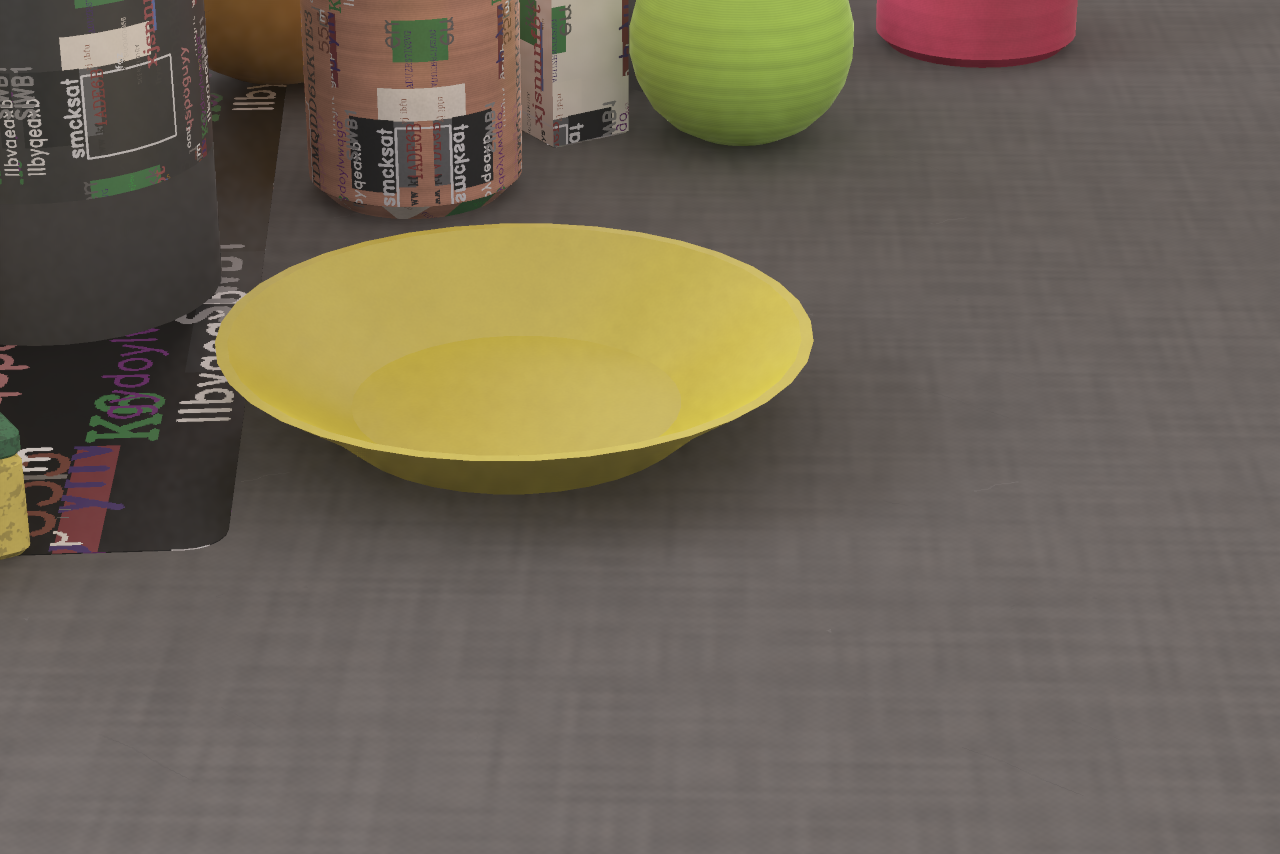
> From where this photo was taken, how far away is the plate @ x=514, y=351?
Roughly 29.6 inches.
> Guess how far point x=391, y=210 is from the lens.
Roughly 33.3 inches.
> Say the depth of point x=488, y=445.
Roughly 27.6 inches.
> Determine whether point x=98, y=94 is positioned farther from the camera than point x=703, y=59.
No.
> How far is point x=306, y=171 from where the picture was taken?
Roughly 34.9 inches.
> Depth of point x=437, y=32 from the viewer?
Roughly 32.3 inches.
> Where along the depth axis is point x=622, y=241, counting from the camera?
Roughly 30.5 inches.
